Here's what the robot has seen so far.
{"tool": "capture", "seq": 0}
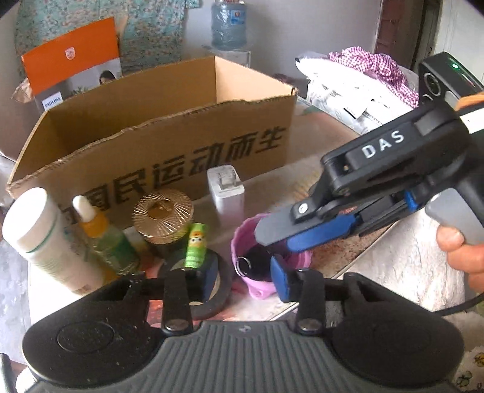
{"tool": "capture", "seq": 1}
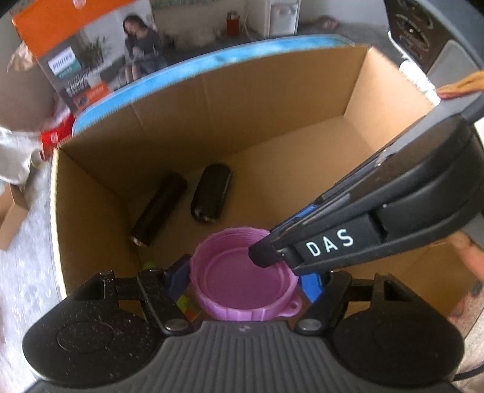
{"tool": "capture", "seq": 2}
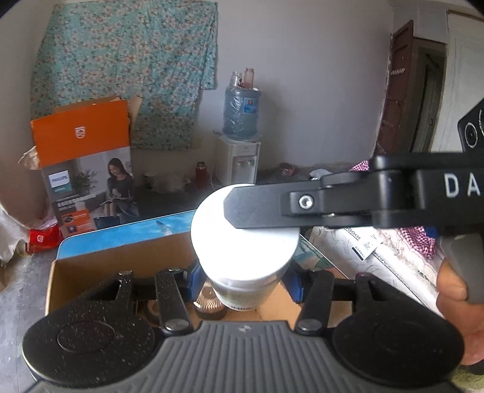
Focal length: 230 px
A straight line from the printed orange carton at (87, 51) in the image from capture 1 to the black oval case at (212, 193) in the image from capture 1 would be 33 inches long.
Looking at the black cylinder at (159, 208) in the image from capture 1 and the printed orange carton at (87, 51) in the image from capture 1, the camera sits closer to the black cylinder.
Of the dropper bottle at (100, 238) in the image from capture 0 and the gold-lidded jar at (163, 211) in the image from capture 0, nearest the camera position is the dropper bottle.
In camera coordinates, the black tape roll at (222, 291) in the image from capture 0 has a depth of 7 inches.
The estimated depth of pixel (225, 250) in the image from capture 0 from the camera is 9 inches.
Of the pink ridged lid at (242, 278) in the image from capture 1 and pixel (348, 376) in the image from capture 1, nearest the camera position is pixel (348, 376) in the image from capture 1.
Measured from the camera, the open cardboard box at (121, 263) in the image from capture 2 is 13 inches away.
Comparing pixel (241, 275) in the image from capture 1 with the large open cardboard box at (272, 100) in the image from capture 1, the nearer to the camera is pixel (241, 275) in the image from capture 1.
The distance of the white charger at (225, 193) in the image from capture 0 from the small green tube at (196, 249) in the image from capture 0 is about 2 inches.
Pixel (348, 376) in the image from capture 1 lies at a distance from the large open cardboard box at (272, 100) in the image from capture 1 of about 9 inches.
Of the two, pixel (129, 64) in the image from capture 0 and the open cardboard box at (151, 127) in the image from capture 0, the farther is pixel (129, 64) in the image from capture 0.
